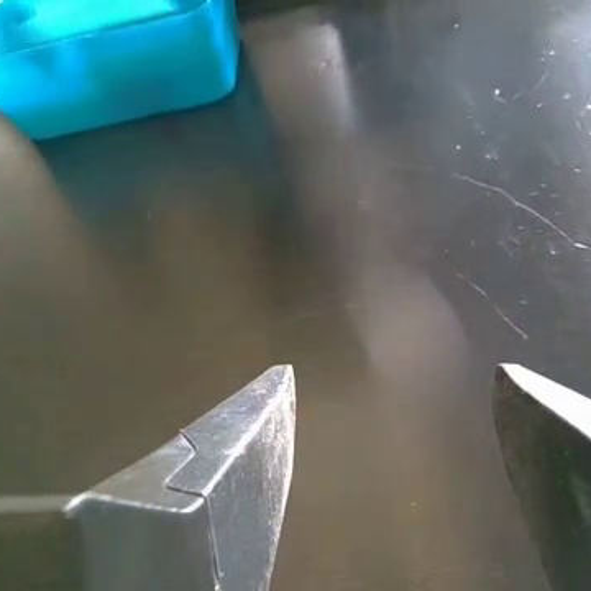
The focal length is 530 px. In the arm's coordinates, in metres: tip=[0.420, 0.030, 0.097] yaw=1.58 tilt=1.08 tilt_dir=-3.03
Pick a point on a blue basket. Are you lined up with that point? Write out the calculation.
Blue basket: pixel (79, 64)
Spot straight below the gripper: (438, 535)
Gap right in the image: about -0.205 m
Gap up in the image: about 0.292 m
Image right, in the arm's axes = (cos(yaw), sin(yaw)) = (cos(1.58), sin(1.58)) = (-0.009, 1.000)
Image up, in the arm's axes = (-sin(yaw), cos(yaw)) = (-1.000, -0.009)
Move = gap right * image right + gap up * image up = -0.205 * (-0.009, 1.000) + 0.292 * (-1.000, -0.009) = (-0.290, -0.208) m
Goal = tip + move = (0.420, 0.030) + (-0.290, -0.208) = (0.130, -0.178) m
Distance to move = sqrt((-0.290)^2 + (-0.208)^2) = 0.357 m
Lined up (within 0.02 m)? 0.357 >= 0.02, so no
